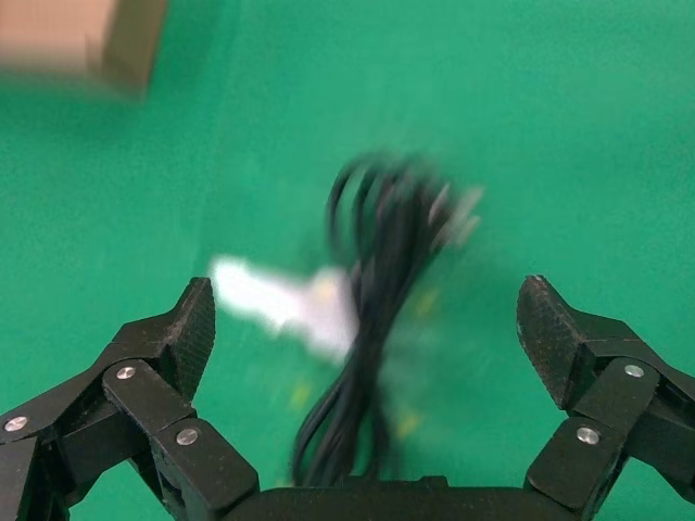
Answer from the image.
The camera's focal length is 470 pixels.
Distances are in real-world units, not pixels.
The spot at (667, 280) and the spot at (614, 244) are 3.1 cm apart.
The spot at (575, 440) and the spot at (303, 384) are 20.8 cm apart.
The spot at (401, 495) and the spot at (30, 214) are 35.3 cm apart.
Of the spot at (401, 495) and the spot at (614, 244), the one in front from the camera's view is the spot at (401, 495).
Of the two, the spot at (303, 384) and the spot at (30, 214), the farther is the spot at (30, 214).
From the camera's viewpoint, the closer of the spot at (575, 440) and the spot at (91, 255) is the spot at (575, 440).
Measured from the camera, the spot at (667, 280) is 24.9 cm away.
